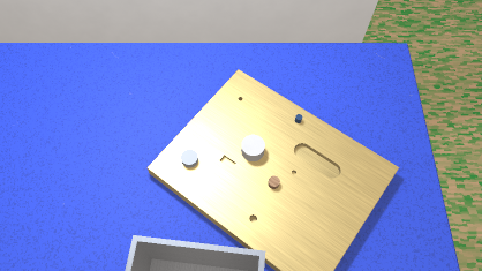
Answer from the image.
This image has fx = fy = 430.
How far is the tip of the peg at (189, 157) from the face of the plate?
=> Approx. 0.3 in.
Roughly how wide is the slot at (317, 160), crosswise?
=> Approx. 0.7 in.
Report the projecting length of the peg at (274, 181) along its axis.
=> Approx. 0.3 in.
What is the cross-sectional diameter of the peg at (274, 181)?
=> Approx. 0.5 in.
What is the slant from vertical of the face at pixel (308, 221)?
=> Approx. 90 deg.
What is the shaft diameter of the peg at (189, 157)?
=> Approx. 0.7 in.
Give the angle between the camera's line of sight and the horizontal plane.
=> Approx. 63 deg.
